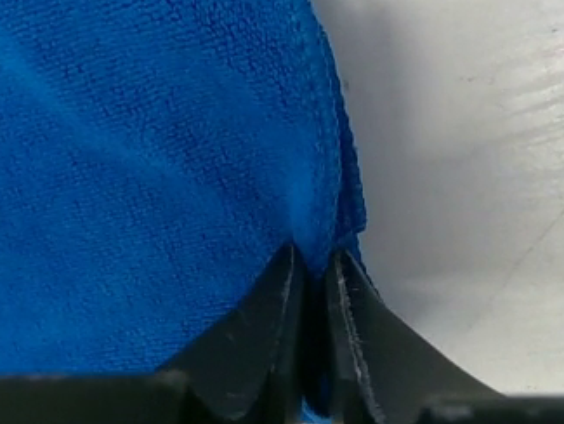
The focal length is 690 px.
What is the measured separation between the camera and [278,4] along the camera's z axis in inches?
4.72

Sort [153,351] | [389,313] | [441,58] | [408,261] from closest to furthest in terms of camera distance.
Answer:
[389,313]
[441,58]
[408,261]
[153,351]

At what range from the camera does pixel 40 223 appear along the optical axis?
15.8cm

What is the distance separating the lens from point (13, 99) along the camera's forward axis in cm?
14.4

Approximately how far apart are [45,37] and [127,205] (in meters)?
0.039

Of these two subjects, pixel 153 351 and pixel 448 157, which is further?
pixel 153 351

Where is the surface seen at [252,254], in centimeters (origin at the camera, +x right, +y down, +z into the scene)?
(-0.6, 0.9, 14.9)

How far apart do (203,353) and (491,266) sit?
0.078 m

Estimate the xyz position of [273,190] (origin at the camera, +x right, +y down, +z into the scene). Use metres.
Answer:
(-0.002, -0.005, 0.139)

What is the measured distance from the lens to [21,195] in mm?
156

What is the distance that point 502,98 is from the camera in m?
0.127

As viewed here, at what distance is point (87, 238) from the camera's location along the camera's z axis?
0.517ft

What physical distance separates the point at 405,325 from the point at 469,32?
58 mm

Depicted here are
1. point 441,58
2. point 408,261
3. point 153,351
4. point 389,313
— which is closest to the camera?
point 389,313

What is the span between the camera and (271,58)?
0.409ft

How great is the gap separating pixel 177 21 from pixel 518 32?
63 mm

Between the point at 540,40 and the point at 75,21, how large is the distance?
8.7cm

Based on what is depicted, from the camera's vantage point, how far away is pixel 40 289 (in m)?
0.168

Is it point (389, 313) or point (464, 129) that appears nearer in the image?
point (389, 313)

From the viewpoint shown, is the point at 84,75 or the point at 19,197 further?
the point at 19,197

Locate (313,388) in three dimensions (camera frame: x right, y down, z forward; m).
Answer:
(0.006, 0.030, 0.119)

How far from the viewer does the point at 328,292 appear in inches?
4.46

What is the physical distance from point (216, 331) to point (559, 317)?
8.5 cm
